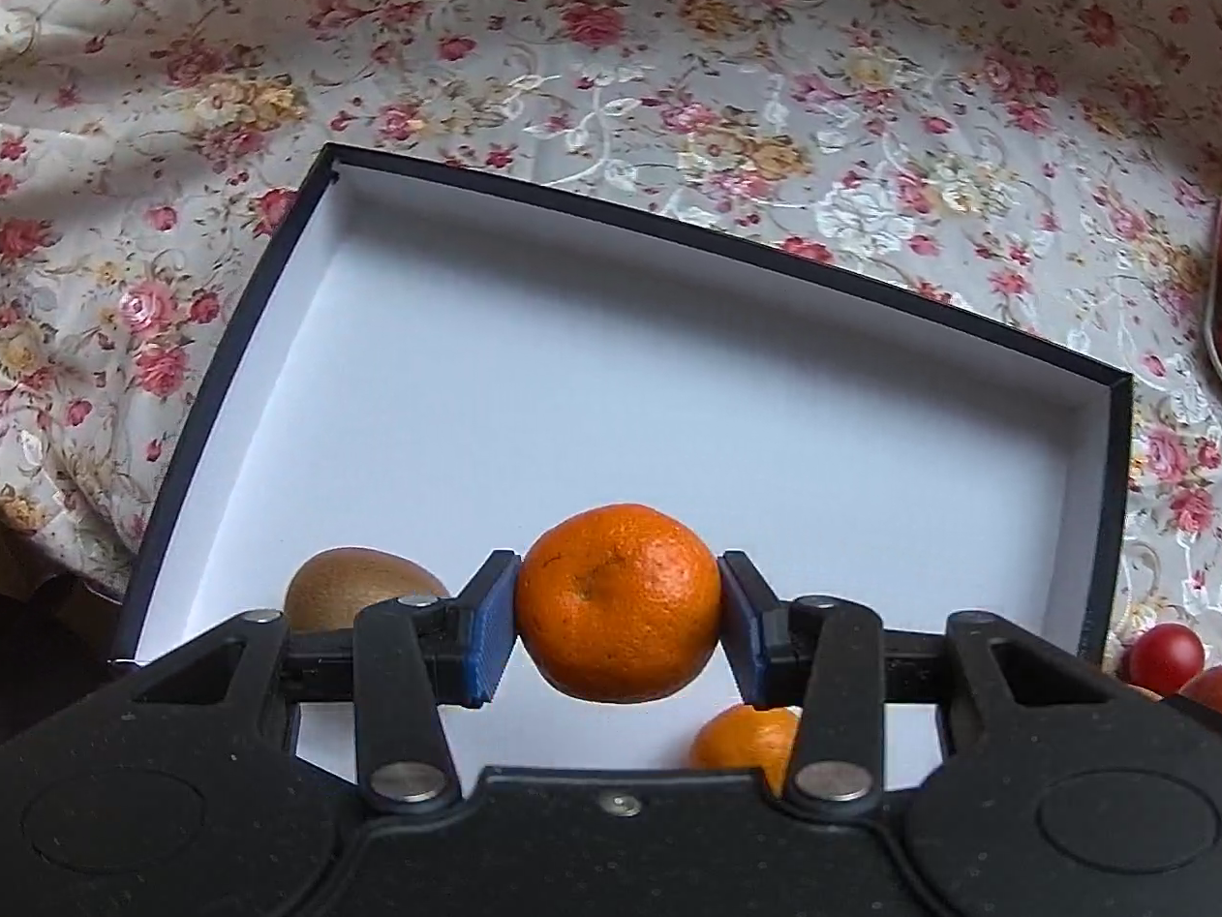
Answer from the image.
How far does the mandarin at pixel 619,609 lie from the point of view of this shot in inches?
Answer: Close to 4.7 inches.
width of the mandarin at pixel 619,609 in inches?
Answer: Around 1.5 inches, I'd say.
